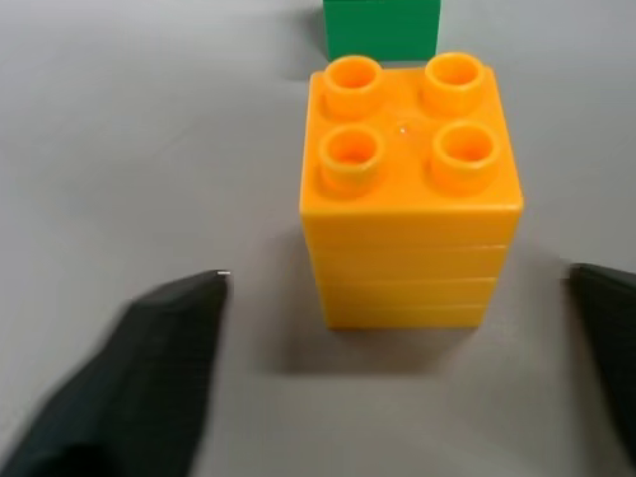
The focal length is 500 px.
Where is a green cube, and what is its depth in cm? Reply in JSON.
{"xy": [386, 29], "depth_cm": 13.1}
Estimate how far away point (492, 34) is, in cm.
14.7
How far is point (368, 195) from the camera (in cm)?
7.2
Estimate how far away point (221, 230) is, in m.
0.112
